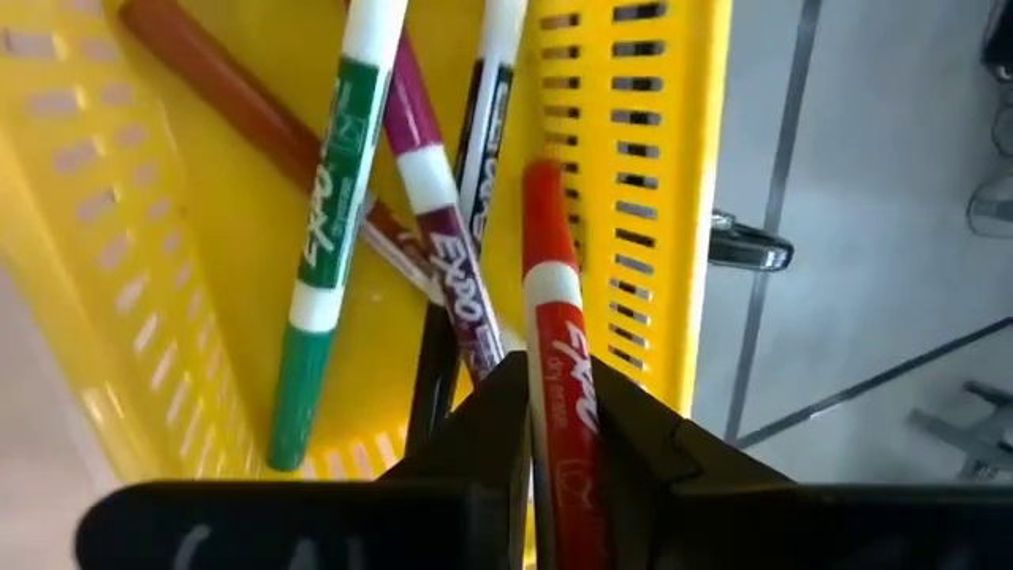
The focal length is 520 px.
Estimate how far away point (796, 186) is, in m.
1.559
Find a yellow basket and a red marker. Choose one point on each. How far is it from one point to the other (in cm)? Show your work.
Yellow basket: at (152, 214), depth ≈ 9.4 cm
Red marker: at (564, 402), depth ≈ 8.3 cm
Difference in the image plane ≈ 8.1 cm
Depth difference = 9.4 − 8.3 = 1.1 cm
Straight-line distance = √(difference in the image plane² + depth difference²) = √(8.1² + 1.1²) = 8.2 cm
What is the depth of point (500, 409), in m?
0.077
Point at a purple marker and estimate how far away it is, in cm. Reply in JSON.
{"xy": [409, 117], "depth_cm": 10.4}
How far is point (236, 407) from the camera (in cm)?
12.6
